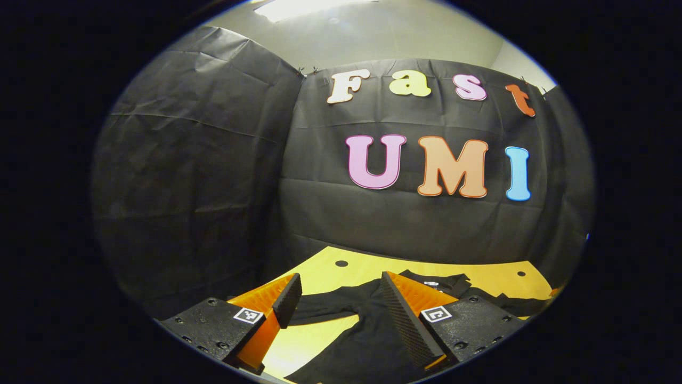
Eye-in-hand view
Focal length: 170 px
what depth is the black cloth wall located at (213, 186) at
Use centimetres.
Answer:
Approx. 51.1 cm.
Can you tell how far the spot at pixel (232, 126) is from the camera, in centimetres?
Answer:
Approx. 56.0 cm.
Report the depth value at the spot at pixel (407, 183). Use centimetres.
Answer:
Approx. 69.6 cm.
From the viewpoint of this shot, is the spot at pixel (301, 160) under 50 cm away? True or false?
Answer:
False.
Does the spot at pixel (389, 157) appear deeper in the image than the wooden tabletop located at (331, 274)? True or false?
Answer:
True.
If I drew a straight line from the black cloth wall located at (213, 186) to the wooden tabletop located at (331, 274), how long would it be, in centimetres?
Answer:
Approx. 56.5 cm.
